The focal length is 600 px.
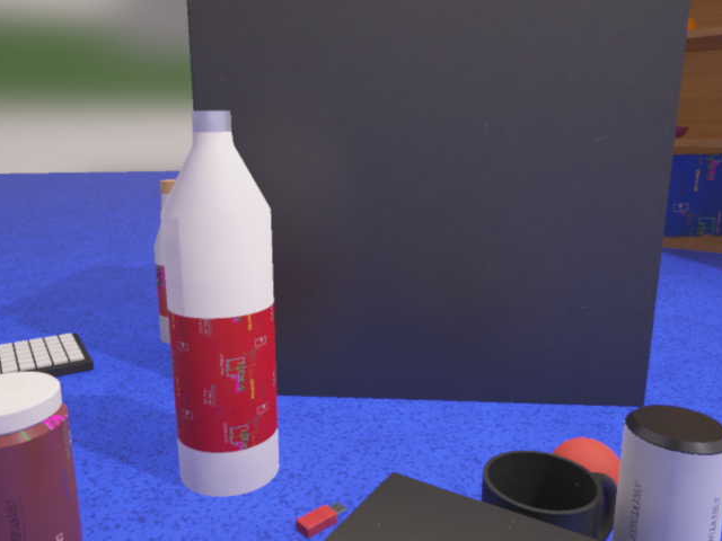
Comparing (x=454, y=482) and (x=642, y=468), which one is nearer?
(x=642, y=468)

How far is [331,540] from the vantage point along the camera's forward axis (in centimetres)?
30.1

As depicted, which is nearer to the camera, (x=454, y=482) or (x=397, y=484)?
(x=397, y=484)

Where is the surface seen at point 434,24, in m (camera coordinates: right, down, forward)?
(0.071, -0.240, 0.588)

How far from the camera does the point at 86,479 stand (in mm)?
513

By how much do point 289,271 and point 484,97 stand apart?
0.880 feet

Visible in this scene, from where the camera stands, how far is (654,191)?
61.4cm

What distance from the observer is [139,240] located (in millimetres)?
1677

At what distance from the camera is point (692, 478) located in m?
0.323

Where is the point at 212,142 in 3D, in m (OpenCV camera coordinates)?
(-0.114, -0.099, 0.456)

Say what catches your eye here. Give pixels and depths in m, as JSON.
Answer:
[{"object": "mug", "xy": [551, 491], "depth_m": 0.406}, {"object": "USB stick", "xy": [319, 520], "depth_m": 0.451}, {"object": "jar", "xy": [10, 460], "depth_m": 0.332}]

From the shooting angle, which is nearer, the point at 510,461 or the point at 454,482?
the point at 510,461

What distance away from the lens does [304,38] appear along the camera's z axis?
0.596 m

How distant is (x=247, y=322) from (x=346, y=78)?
280 millimetres

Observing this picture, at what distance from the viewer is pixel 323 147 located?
0.619 m

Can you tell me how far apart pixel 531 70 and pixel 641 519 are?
0.418 m

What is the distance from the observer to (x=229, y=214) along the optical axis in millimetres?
445

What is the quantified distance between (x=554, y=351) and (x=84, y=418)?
50.8cm
